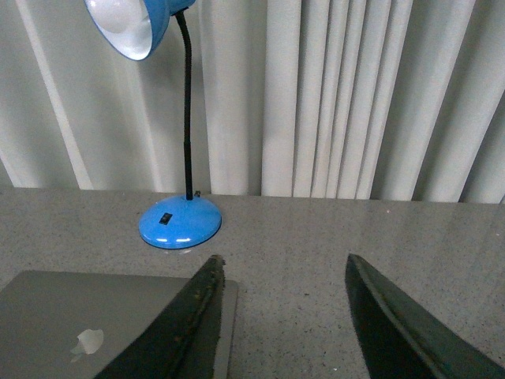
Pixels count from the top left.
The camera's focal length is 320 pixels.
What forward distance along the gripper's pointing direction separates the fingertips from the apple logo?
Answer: about 144 mm
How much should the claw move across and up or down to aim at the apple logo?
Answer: left by 191 mm and down by 247 mm
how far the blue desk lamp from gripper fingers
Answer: about 430 mm
